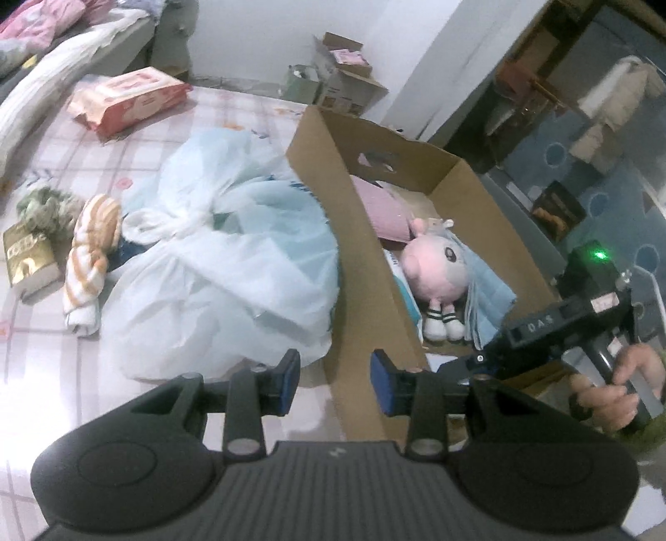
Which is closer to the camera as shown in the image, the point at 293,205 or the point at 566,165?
the point at 293,205

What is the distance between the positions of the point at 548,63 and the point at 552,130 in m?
0.778

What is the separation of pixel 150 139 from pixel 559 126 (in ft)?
8.546

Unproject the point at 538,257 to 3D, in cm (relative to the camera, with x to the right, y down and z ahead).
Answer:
(90.1, -11.9, 118.6)

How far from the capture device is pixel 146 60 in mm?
1200

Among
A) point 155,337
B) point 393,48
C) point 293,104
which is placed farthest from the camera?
point 393,48

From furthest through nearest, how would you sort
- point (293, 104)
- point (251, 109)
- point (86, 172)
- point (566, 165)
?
point (566, 165)
point (293, 104)
point (251, 109)
point (86, 172)

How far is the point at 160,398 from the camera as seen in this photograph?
0.077 m

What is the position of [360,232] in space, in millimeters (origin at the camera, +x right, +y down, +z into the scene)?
(18, -40, 237)

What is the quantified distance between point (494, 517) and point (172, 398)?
88 mm

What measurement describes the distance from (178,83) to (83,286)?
39.9 cm

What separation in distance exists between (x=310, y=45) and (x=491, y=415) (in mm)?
2090

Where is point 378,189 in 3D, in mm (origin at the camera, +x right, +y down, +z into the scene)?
(61, -138, 438)

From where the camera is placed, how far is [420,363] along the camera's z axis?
7.15 inches

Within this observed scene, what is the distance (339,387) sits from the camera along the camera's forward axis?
25.9 cm

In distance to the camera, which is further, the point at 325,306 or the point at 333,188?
the point at 333,188

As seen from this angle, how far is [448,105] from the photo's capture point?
1438 millimetres

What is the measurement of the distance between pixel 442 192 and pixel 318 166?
11.62 inches

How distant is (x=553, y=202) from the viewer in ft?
3.507

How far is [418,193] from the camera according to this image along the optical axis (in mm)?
476

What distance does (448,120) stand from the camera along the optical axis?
1.490 metres

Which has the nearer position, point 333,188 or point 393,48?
point 333,188

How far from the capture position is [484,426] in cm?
6.6
